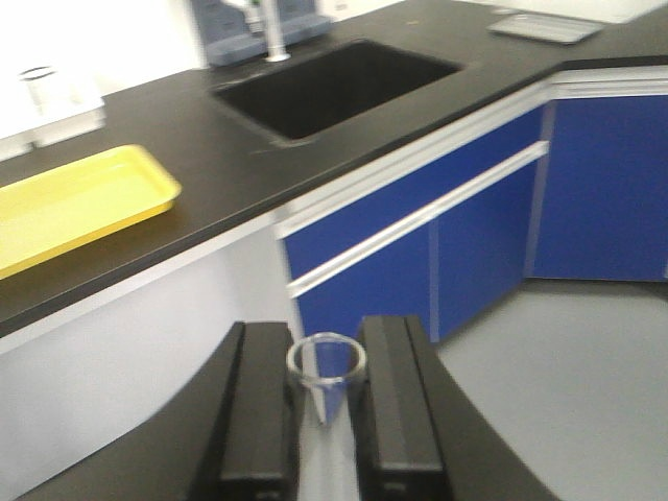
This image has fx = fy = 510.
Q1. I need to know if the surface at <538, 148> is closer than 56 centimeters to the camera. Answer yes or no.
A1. No.

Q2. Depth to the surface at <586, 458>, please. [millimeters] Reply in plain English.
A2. In camera coordinates, the surface at <586, 458> has a depth of 1218 millimeters.

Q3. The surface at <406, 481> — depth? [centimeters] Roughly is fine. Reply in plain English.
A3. Looking through the camera, the surface at <406, 481> is about 8 centimeters away.

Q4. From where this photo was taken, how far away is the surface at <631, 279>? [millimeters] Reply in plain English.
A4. The camera sees the surface at <631, 279> at a depth of 1521 millimeters.

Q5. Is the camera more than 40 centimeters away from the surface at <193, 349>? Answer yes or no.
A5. Yes.

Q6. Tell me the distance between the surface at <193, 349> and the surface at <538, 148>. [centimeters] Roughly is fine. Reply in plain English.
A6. The direct distance between the surface at <193, 349> and the surface at <538, 148> works out to 95 centimeters.

